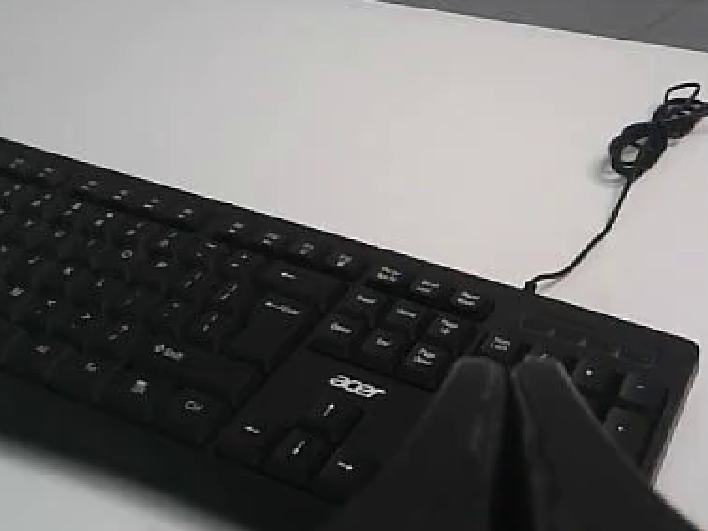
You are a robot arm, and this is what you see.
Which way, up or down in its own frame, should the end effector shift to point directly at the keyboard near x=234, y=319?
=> down
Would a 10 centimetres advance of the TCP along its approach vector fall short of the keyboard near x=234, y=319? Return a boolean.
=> True
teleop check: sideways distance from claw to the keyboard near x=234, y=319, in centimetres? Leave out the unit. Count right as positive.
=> -10.5
